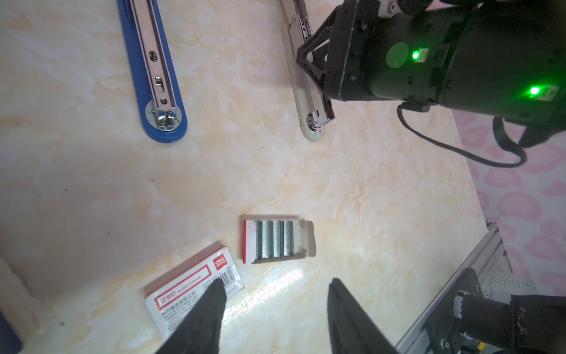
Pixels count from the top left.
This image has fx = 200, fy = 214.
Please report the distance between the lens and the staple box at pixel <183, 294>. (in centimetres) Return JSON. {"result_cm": 15.9}
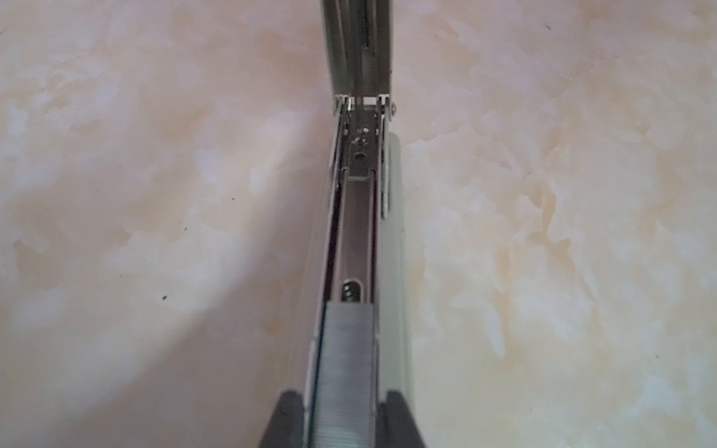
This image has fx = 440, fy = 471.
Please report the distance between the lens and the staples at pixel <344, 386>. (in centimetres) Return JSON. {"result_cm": 8.6}
